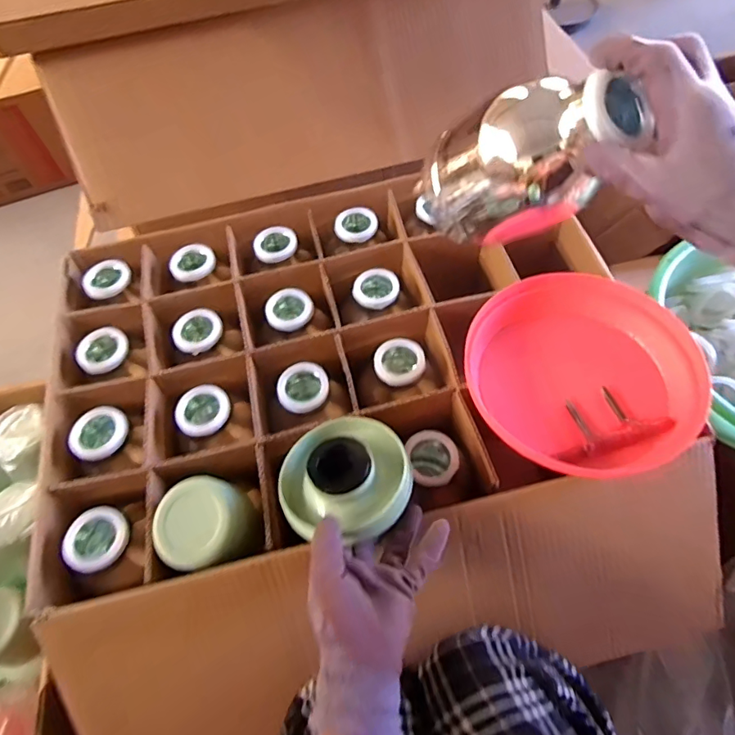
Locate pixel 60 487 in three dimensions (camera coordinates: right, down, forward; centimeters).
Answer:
(-31.5, 12.3, 50.6)

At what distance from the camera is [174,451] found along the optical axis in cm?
58.2

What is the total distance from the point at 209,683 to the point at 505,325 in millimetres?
574

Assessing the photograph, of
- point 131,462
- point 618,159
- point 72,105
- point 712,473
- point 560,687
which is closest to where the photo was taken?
point 618,159

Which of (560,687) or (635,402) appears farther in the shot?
(635,402)

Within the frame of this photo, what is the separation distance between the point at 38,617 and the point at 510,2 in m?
0.886

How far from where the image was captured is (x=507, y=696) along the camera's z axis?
35.4 cm

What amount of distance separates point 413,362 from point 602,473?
22.7cm

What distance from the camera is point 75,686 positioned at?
48.0 centimetres

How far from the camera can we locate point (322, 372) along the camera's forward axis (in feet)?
1.872

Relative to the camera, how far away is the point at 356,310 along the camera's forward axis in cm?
65.4

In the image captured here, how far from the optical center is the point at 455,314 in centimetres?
60.6

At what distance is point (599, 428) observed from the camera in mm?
502

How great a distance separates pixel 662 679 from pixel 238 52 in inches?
37.50

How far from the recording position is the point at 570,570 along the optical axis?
0.507 m

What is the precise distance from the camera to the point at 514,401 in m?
0.510

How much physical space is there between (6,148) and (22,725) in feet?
4.710

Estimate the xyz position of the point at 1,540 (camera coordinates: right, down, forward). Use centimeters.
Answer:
(-47.3, 22.3, 63.8)

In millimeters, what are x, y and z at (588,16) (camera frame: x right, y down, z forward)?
(765, -1217, 1715)

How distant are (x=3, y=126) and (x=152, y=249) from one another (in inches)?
41.06

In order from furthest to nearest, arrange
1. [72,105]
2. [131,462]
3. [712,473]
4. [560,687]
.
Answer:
[72,105] > [131,462] > [712,473] > [560,687]

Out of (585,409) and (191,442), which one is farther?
(191,442)
